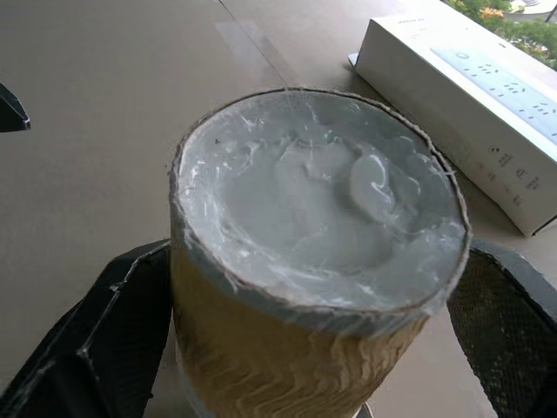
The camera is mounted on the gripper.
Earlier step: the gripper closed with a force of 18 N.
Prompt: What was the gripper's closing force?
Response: The gripper closed with a force of 18 N.

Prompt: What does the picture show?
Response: A round cardboard-like container with shiny, translucent plastic across its top stands between dark gripper fingers, with a box behind it.

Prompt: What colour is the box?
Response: The box is mostly white.

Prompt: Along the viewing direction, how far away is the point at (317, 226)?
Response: 0.064 m

